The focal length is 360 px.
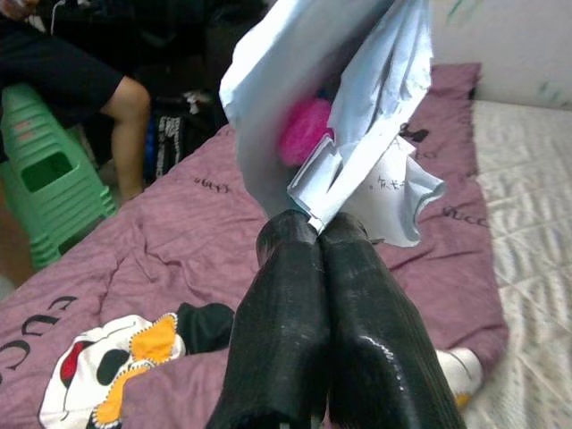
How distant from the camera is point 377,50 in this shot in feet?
0.308

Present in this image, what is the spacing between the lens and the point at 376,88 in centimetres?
9.6

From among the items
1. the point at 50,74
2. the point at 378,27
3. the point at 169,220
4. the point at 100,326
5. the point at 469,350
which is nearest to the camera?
the point at 378,27

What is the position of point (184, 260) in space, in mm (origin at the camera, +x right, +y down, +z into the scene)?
(-167, 82, 620)

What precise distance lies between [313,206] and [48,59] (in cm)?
117.4

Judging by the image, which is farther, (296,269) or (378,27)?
(378,27)

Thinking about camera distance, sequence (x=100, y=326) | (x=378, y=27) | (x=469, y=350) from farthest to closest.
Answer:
(x=100, y=326) → (x=469, y=350) → (x=378, y=27)

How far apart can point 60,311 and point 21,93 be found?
2.423 feet

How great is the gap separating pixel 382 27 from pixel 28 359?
0.578 m

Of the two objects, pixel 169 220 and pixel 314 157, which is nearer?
pixel 314 157

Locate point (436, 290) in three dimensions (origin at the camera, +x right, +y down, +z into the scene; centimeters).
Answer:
(23.3, 11.9, 55.6)

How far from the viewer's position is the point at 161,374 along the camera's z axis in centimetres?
41.2

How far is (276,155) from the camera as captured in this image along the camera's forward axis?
0.103 meters

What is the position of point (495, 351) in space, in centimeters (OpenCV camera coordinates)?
(25.2, 16.5, 43.2)

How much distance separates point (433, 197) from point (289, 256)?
2.75 inches

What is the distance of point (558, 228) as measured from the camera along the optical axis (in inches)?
27.22

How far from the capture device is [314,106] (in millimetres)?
100

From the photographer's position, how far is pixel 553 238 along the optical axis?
66.8cm

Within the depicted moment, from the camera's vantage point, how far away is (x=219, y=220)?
714mm

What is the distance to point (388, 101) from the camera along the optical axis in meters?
0.095

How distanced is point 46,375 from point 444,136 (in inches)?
38.12

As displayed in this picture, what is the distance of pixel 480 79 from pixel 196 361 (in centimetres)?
127.2
